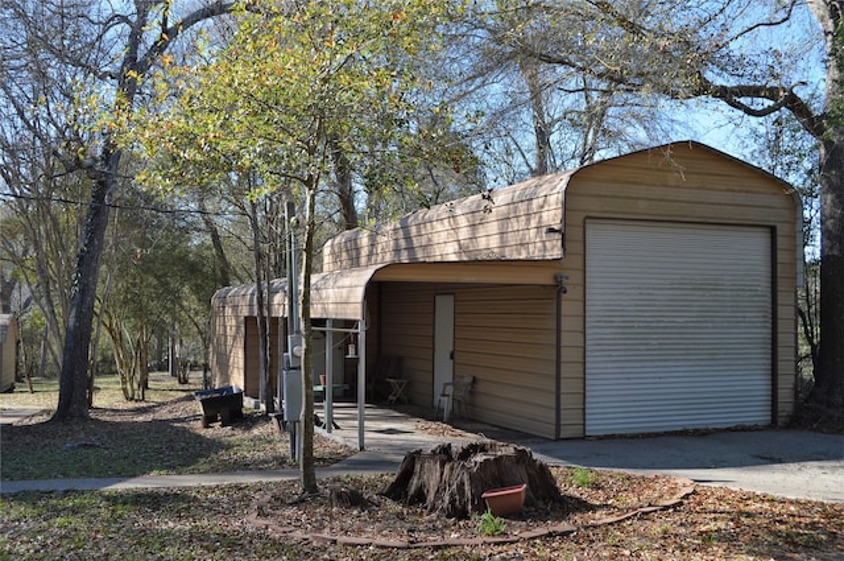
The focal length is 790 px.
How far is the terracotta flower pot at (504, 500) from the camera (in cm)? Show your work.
Edges: (481, 496), (526, 488)
Real size ~ 37.2 cm
Apparent size = sqrt((526 - 481)**2 + (496 - 488)**2) = 46 px
Distance = focal length * real size / apparent size = 790 * 37.2 / 46 = 638.9 cm
